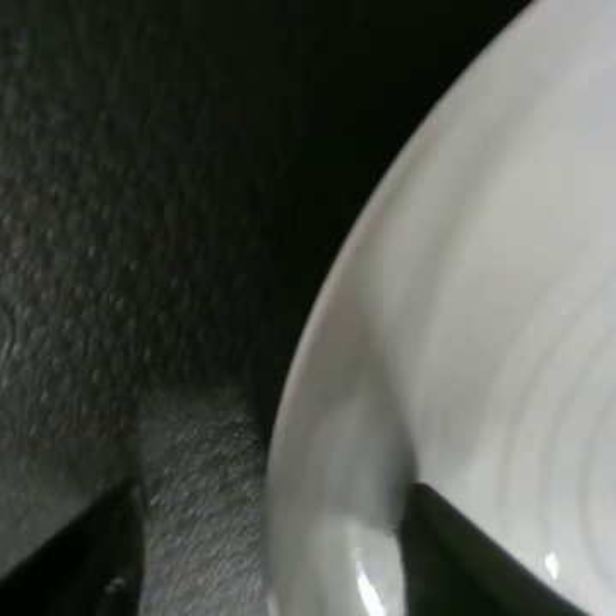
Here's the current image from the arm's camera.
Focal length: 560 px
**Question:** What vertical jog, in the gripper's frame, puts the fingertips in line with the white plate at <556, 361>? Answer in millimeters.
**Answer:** 23mm up

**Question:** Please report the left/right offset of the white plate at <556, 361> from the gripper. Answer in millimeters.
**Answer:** 49mm to the right

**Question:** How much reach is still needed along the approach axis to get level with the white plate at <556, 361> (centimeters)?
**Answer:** 1.1cm

